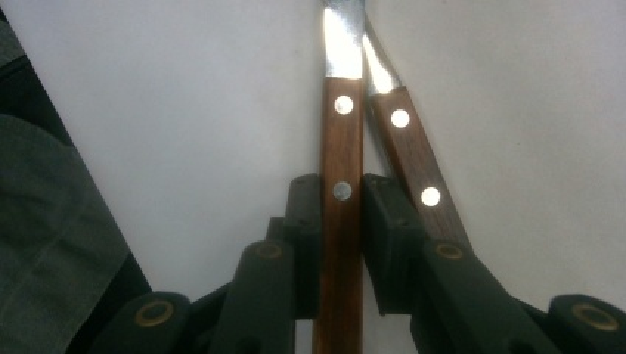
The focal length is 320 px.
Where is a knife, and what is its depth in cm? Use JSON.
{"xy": [337, 328], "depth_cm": 8.2}
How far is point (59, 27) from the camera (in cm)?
12.3
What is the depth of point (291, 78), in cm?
11.7
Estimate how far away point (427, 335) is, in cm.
6.3
